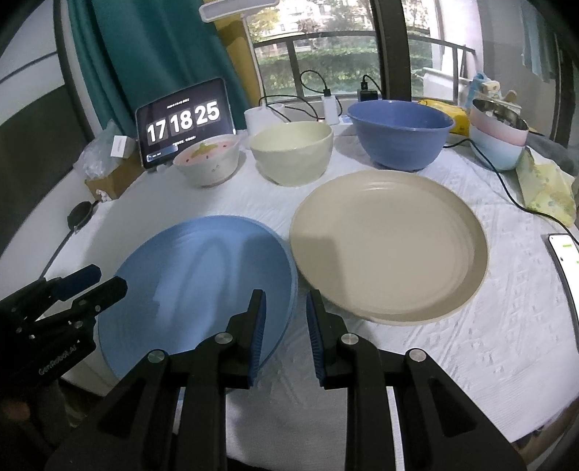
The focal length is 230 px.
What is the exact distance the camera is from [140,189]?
0.42 metres

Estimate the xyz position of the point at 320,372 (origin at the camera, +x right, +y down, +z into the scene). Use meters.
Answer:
(0.011, 0.048, 0.068)

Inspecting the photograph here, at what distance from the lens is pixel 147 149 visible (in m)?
0.45

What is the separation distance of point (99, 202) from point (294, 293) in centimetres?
60.9

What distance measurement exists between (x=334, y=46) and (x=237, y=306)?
6.669ft

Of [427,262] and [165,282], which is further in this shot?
[165,282]

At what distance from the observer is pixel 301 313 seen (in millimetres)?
175

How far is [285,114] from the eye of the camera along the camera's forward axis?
0.48m

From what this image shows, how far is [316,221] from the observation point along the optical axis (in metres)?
0.23

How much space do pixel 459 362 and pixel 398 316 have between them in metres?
0.07

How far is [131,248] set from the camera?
0.904 feet

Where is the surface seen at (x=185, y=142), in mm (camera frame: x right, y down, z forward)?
(-244, -220, 459)

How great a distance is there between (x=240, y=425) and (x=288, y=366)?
60mm

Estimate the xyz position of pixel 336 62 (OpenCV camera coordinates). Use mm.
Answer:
(399, -1423, 1424)

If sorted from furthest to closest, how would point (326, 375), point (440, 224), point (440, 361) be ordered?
point (440, 224)
point (440, 361)
point (326, 375)

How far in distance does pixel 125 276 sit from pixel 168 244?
0.07 metres

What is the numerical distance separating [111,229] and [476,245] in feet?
1.79

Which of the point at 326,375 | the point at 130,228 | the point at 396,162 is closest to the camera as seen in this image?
the point at 326,375

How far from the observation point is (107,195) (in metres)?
0.41

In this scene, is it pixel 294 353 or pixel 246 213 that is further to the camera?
pixel 246 213

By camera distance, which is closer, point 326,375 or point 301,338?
point 326,375

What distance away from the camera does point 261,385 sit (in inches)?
5.35

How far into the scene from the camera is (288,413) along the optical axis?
11.8 centimetres
